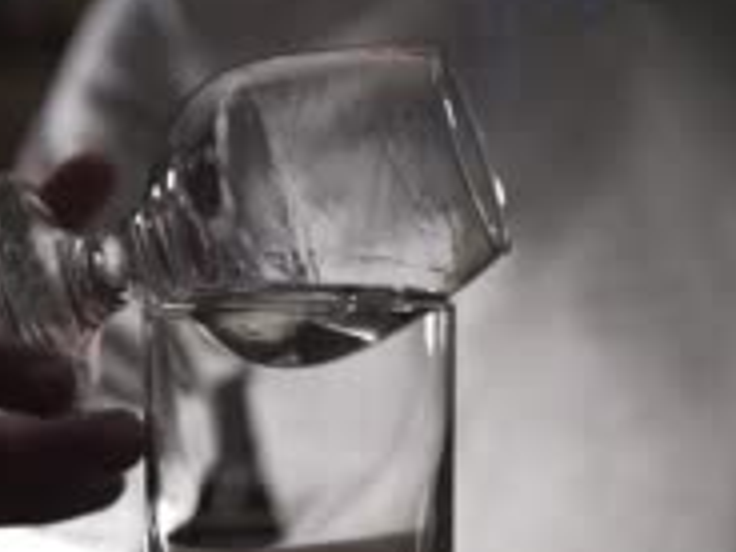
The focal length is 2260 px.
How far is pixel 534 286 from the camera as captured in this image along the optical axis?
52.7 inches

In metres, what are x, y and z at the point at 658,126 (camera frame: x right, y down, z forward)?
(0.18, -0.09, 1.38)

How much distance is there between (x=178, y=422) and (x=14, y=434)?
6cm

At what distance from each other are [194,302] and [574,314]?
27.8 inches

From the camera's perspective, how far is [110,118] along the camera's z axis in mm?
1402

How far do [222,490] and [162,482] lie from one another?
0.06 feet

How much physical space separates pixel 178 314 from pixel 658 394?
0.71 metres

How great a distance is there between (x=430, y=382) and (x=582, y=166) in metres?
0.73

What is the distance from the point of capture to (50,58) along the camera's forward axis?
15.9 ft

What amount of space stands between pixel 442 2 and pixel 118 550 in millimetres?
539

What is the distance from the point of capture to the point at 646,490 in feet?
4.34

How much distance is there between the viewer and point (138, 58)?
4.69 ft

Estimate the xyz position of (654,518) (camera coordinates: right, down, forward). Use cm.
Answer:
(16, 14, 132)

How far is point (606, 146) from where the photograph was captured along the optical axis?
137 cm

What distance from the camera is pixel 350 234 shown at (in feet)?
2.31

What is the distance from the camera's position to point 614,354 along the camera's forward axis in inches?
52.5

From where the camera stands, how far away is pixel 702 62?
54.8 inches

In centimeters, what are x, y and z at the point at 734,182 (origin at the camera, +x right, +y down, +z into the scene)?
(22, -6, 137)
